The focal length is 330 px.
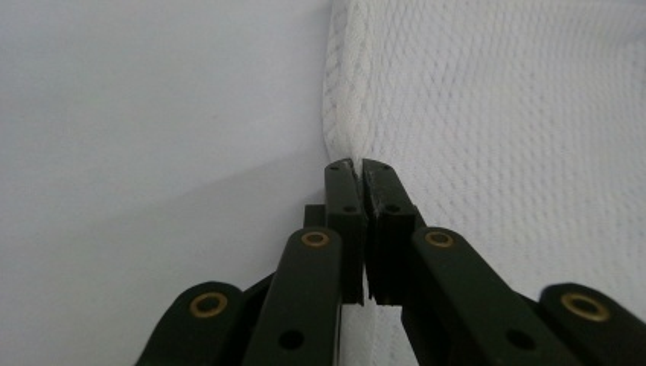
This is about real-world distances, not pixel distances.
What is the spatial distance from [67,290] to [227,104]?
92mm

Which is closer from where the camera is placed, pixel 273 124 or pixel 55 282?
pixel 55 282

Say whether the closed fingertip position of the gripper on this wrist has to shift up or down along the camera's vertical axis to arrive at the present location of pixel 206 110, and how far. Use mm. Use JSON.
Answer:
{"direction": "up", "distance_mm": 38}

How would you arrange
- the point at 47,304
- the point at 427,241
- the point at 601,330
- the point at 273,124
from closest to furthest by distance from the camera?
the point at 601,330 → the point at 427,241 → the point at 47,304 → the point at 273,124

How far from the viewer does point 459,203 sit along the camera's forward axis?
0.163 metres

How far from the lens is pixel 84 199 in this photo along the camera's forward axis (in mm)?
122

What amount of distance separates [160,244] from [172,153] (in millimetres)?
37

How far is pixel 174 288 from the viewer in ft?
0.403

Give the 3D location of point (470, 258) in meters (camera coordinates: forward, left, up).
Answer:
(0.067, -0.030, -0.016)

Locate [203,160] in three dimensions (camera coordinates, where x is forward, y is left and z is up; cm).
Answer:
(13.8, 4.9, 0.9)

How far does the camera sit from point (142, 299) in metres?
0.119

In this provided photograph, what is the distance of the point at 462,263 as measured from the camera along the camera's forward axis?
66 millimetres

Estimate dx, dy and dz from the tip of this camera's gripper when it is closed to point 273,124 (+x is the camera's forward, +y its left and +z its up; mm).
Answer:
(39, 33, 33)

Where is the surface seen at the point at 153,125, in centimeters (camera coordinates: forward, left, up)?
(13.5, 6.9, 2.3)

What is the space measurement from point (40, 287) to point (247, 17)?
0.136 meters

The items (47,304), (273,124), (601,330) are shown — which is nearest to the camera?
(601,330)

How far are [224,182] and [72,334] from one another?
0.239 ft

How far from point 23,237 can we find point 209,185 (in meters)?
0.064

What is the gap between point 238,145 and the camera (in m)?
0.144

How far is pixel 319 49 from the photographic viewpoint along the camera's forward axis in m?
0.167

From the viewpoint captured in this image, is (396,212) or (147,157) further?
(147,157)

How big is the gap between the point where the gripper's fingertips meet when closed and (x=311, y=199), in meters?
0.038

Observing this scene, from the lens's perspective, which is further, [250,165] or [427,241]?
[250,165]

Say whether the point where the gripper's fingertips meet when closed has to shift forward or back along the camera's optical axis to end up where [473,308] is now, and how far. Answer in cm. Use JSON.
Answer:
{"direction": "back", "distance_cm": 5.9}

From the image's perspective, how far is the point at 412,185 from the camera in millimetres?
160

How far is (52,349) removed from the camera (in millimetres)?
108
